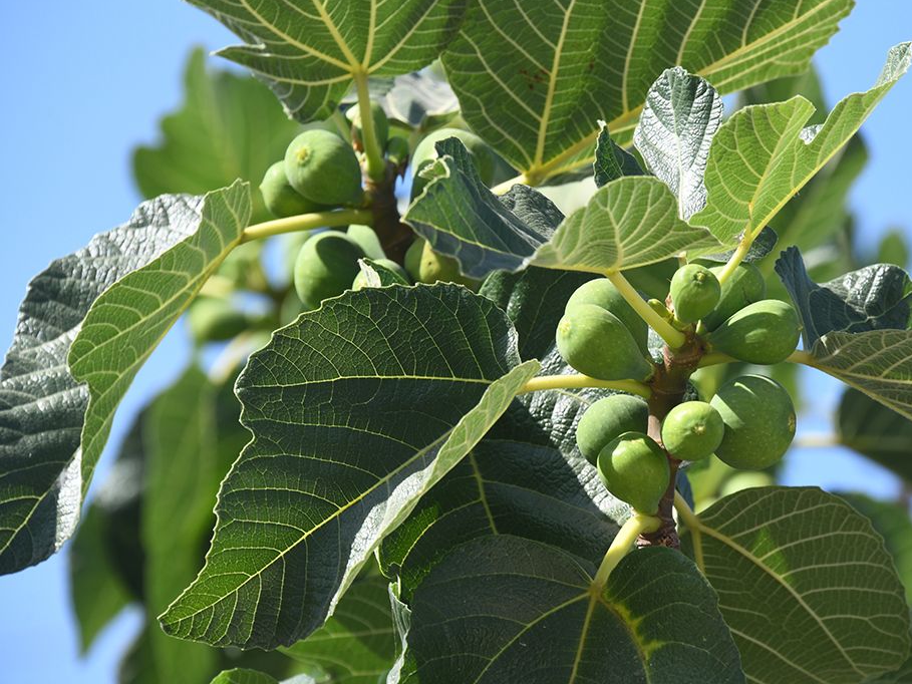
**Question:** To pick up the cluster of figs at (686, 424), how wide is it across?
**Answer:** 8.6 cm

**Question:** Does a 2 cm opening suffice to grasp the green fig at (753, 422) across its width? True or false?
**Answer:** False

**Question:** Which of these is closer to the viewer: the green fig at (753, 422) or the large green fig leaf at (638, 15)?
**Answer:** The green fig

**Question:** From the camera, how far is the cluster of figs at (686, 424)?
**Answer:** 63.6 cm

**Question:** Next: overall length of the unripe fig at (600, 345).
**Answer:** 3.6 cm

